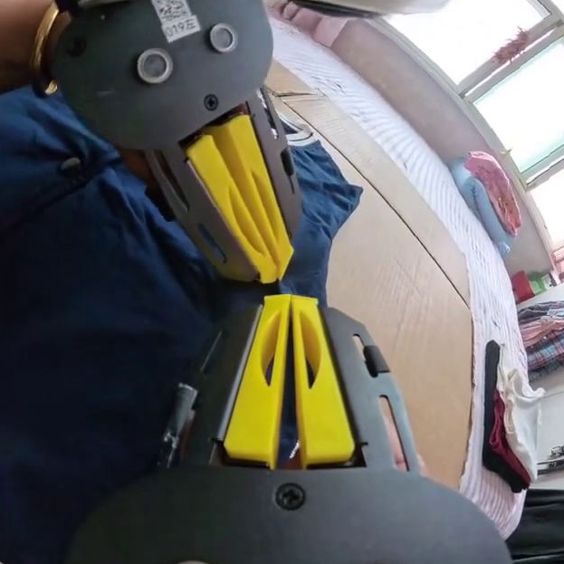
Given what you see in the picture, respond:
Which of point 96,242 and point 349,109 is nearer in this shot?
point 96,242

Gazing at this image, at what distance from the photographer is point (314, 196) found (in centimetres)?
40.3

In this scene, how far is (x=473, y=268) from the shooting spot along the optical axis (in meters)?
0.945

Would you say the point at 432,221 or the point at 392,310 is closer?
the point at 392,310

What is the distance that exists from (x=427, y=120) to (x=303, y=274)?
8.602 ft

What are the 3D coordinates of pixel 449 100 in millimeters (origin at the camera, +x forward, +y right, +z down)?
(1750, 1553, -1752)

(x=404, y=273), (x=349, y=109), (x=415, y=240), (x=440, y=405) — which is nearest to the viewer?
(x=440, y=405)

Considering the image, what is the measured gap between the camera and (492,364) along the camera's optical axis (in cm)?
58.4

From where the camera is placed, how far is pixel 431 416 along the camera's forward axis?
0.348m

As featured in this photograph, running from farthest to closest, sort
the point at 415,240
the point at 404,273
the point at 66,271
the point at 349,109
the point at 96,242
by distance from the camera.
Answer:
the point at 349,109, the point at 415,240, the point at 404,273, the point at 96,242, the point at 66,271

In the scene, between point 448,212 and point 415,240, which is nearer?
point 415,240

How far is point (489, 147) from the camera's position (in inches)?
69.94

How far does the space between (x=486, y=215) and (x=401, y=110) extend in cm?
125.9

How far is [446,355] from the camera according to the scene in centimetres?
45.2

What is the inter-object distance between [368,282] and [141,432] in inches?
14.60

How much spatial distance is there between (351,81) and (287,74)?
1141mm

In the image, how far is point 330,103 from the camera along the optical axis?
2.553 feet

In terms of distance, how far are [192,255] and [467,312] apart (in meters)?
0.753

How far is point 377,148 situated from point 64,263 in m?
0.920

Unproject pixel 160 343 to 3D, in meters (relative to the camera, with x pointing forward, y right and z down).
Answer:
(0.193, -0.101, 0.049)

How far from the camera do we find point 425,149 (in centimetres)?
165.5

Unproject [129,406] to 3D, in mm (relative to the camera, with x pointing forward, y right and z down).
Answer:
(159, -117, 92)

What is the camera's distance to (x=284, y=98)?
586 millimetres
